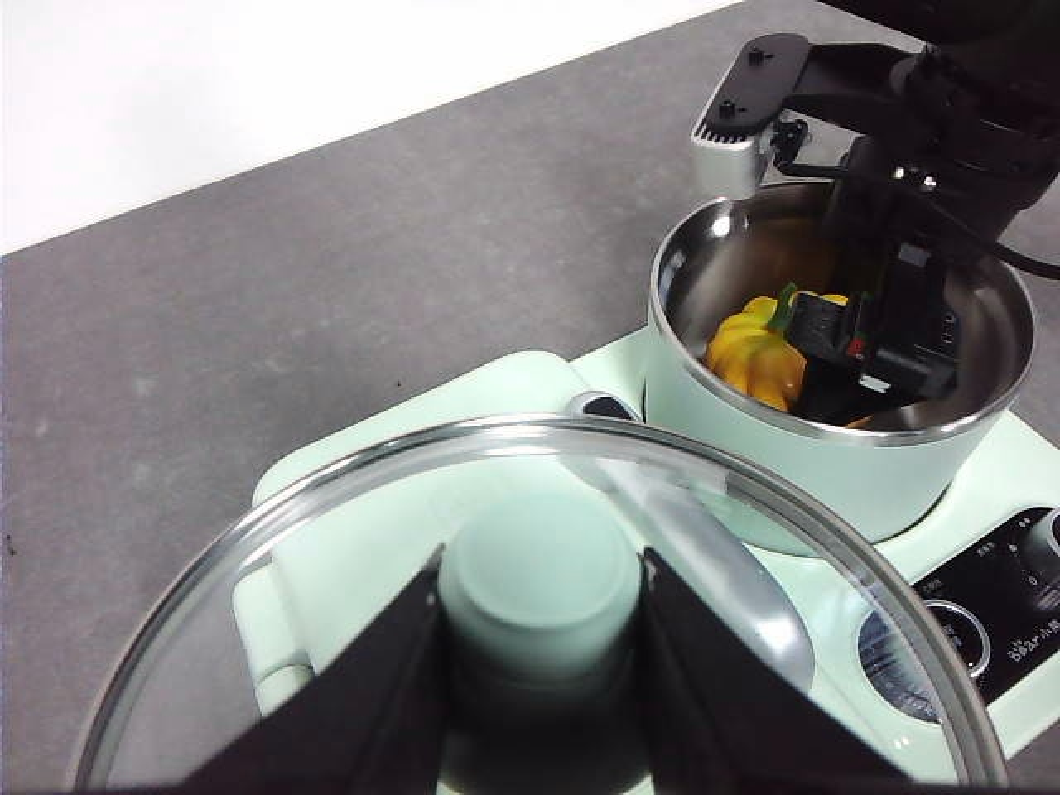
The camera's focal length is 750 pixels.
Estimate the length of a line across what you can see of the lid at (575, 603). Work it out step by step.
Real span ≈ 14.4 cm
Edges: (156, 608), (916, 599)
Apparent span = √((916 - 156)² + (608 - 599)²) = 760 px
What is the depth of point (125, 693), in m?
0.134
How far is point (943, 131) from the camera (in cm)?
26.8
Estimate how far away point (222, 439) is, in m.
0.463
